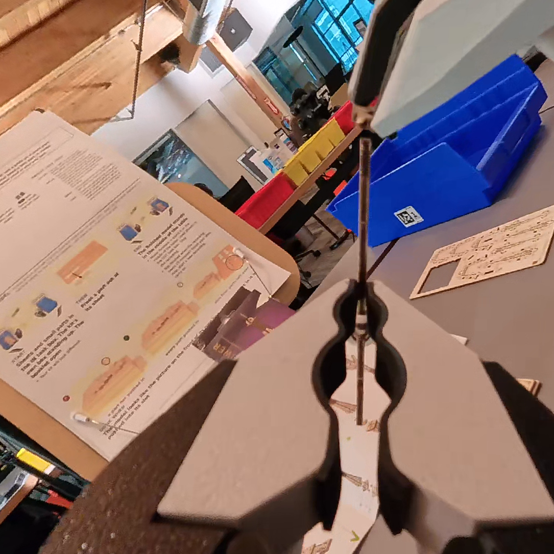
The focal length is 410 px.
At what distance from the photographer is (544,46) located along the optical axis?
9.8cm

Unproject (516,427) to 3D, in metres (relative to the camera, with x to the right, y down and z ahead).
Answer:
(0.046, 0.029, 0.069)

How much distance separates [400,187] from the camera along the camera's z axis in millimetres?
558

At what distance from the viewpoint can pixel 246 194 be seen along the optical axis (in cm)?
319.0

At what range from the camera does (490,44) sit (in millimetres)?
90

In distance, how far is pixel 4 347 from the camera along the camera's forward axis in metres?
0.514

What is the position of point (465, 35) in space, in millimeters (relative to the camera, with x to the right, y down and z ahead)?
(42, -52, 91)

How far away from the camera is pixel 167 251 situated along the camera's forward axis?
0.561 meters

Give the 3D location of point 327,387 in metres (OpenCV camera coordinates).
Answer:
(0.013, 0.028, 0.101)

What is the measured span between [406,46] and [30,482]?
6.056 feet

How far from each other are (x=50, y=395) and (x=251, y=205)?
152.5cm

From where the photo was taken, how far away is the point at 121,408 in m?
0.477

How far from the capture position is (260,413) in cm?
8.2

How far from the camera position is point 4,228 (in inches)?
23.10

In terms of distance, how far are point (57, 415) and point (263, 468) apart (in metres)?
0.483
